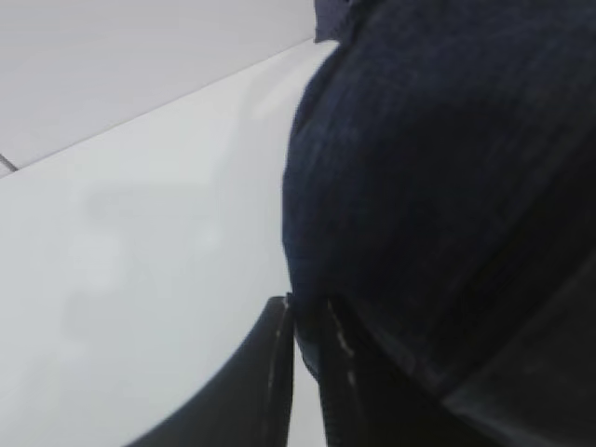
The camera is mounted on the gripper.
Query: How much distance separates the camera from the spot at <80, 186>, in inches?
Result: 13.3 in.
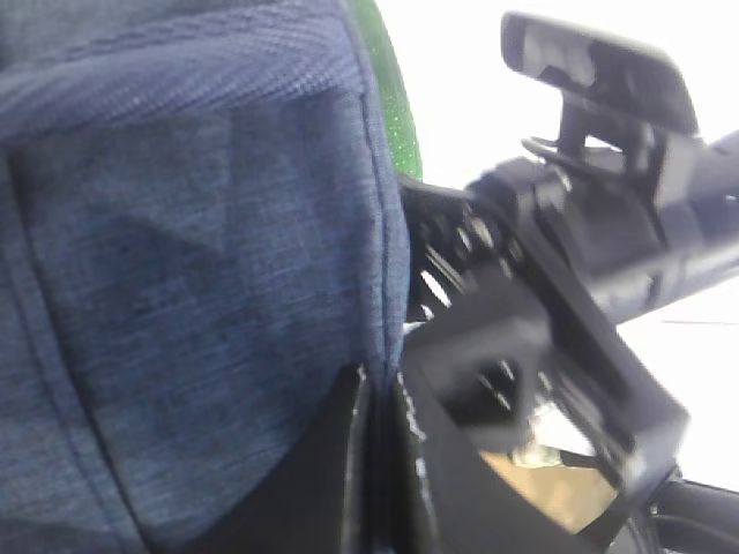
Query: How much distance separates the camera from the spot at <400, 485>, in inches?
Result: 3.9 in.
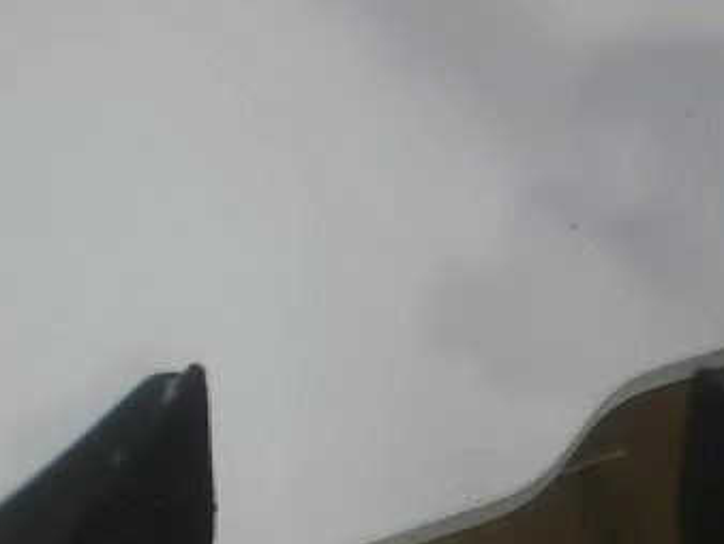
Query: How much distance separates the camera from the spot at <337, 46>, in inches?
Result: 17.0 in.
